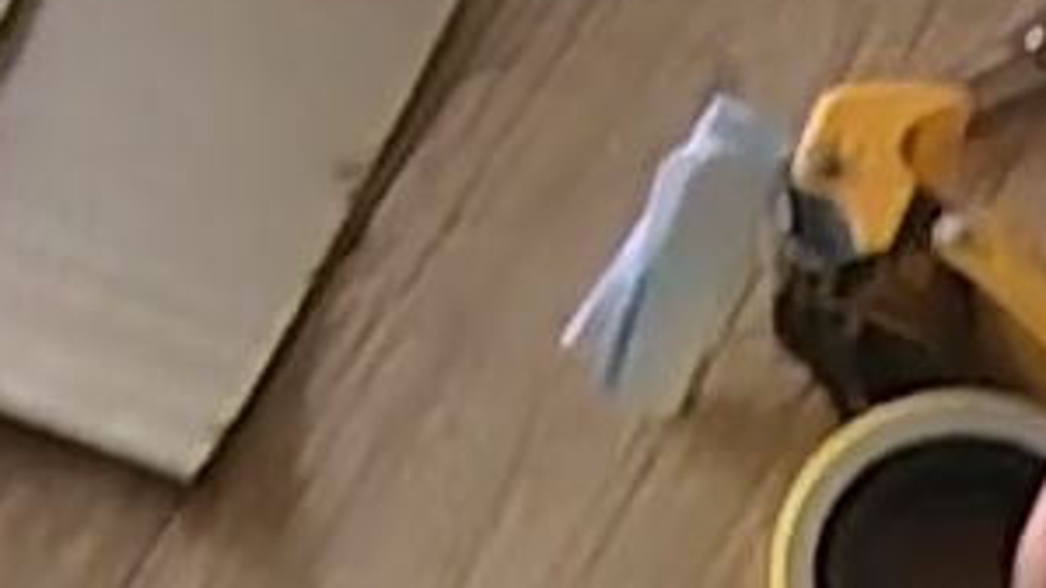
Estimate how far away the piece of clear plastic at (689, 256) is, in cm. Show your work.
Opposite edges: (774, 119), (611, 398)
Physical size ≈ 8.6 cm
Apparent size = √((774 − 611)² + (398 − 119)²) = 323 px
Focal length ≈ 2420 px
Distance from the camera = focal length × physical size / apparent size = 2420 × 8.6 / 323 = 64.4 cm
